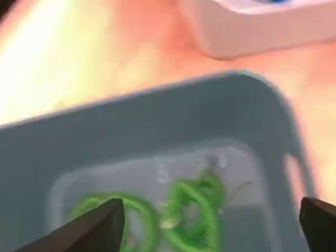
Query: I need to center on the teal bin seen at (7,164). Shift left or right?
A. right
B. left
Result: B
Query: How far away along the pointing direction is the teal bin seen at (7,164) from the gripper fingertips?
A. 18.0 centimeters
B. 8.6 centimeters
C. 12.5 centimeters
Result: B
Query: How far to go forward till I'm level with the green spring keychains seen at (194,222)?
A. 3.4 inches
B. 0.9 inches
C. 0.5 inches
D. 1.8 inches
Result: A
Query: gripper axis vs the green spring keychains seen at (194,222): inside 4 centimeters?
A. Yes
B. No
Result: B
